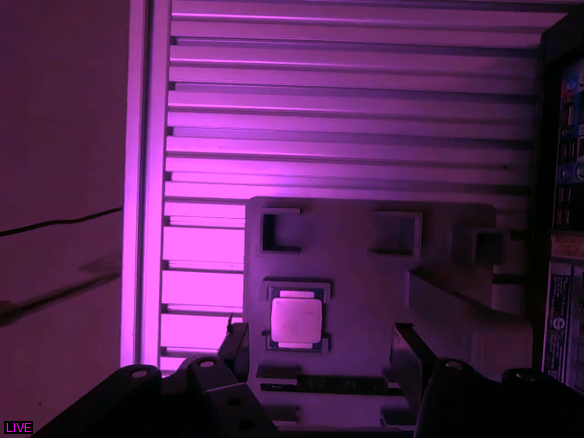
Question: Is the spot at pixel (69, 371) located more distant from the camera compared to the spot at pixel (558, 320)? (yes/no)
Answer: Yes.

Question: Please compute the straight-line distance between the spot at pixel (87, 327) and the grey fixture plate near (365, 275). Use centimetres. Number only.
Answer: 115.6

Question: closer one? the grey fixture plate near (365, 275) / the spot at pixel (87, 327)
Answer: grey fixture plate near (365, 275)

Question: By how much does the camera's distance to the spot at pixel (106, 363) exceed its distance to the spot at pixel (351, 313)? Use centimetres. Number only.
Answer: 85.0

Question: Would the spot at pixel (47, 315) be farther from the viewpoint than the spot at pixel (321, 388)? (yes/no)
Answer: Yes.

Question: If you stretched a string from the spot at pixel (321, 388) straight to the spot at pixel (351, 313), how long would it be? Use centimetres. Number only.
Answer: 6.7

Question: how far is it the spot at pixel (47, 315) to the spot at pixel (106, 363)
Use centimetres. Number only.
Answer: 24.6

